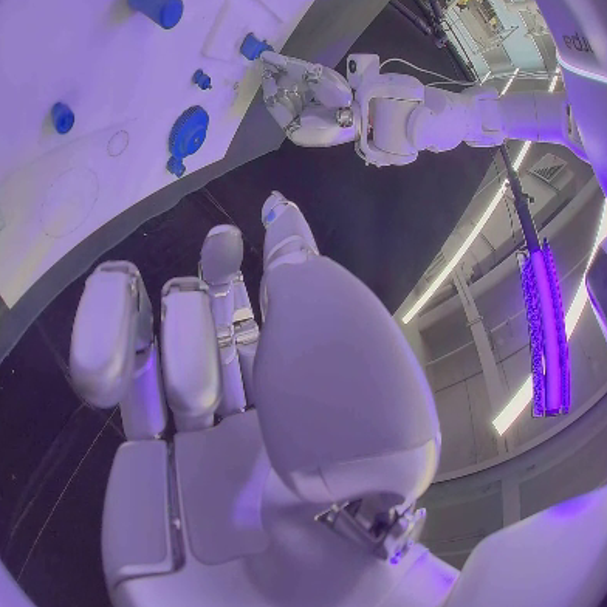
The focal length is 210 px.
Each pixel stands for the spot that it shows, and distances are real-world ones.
Question: What is the Euclidean distance between the point at x=138, y=92 and the point at x=189, y=214?
Answer: ~25.7 inches

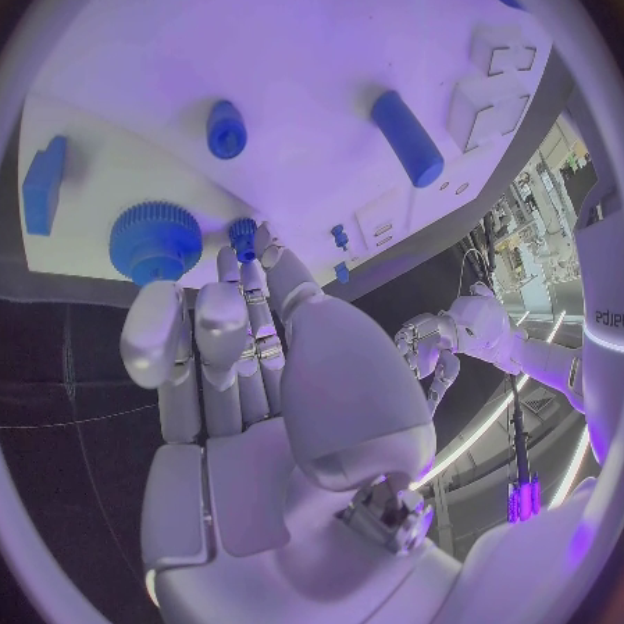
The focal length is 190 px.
Question: What is the Euclidean distance between the point at x=255, y=218 and the point at x=439, y=410?
Answer: ~55.3 inches

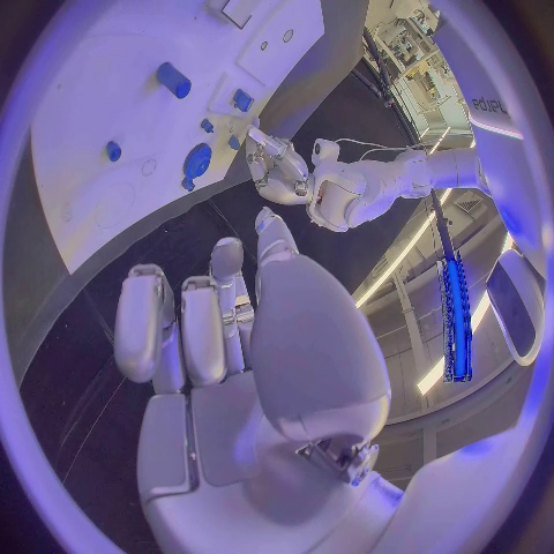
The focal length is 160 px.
Question: What is the Euclidean distance between the point at x=201, y=114 and the point at x=203, y=161?
Answer: ~2.9 inches

